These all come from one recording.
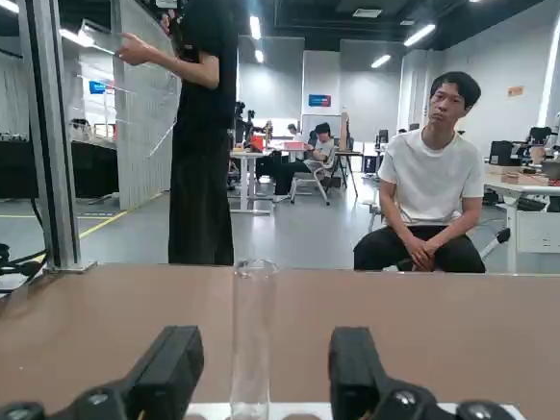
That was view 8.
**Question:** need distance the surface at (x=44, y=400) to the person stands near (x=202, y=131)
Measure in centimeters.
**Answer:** 112.5 centimeters

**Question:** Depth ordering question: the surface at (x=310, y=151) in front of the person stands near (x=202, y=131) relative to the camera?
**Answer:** no

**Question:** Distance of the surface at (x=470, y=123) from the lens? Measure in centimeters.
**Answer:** 623.5 centimeters

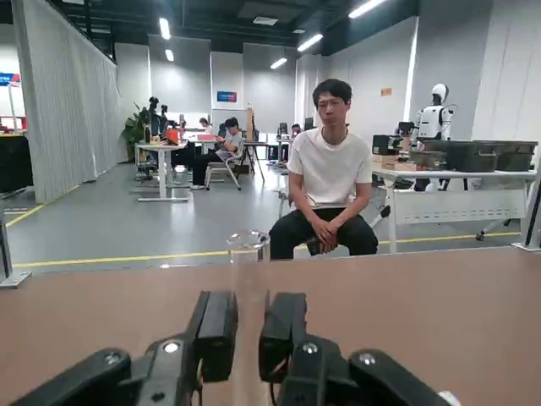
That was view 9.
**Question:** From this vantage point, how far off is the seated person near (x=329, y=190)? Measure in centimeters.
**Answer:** 171.6 centimeters

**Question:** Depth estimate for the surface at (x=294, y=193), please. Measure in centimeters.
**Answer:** 173.8 centimeters

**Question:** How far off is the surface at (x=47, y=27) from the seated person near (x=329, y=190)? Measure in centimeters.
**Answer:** 443.8 centimeters

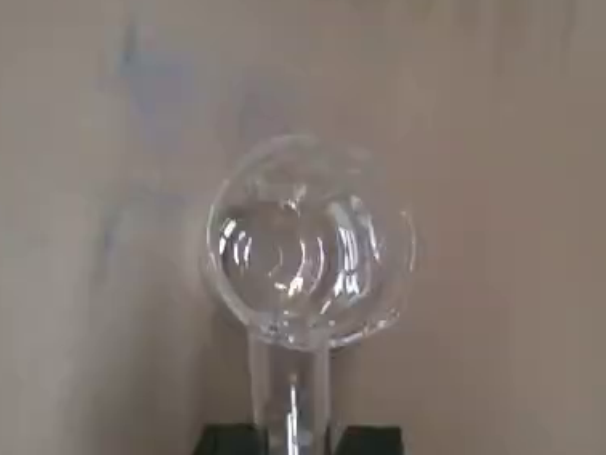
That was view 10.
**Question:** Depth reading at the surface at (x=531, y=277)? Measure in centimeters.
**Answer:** 34.8 centimeters

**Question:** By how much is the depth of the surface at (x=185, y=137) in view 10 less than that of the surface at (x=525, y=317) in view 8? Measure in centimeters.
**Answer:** 17.4 centimeters

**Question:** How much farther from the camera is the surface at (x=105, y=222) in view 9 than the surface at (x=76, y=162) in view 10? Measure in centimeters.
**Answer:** 308.0 centimeters

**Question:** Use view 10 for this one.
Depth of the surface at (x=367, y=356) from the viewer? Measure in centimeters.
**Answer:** 32.1 centimeters

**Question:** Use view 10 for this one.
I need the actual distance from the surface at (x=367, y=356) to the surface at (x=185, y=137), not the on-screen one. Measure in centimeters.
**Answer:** 14.5 centimeters

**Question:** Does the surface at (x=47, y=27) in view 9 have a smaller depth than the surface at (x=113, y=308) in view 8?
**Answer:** no

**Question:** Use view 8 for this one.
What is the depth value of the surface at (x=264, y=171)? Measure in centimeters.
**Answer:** 562.9 centimeters

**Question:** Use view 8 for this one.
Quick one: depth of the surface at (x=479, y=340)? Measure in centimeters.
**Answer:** 43.2 centimeters

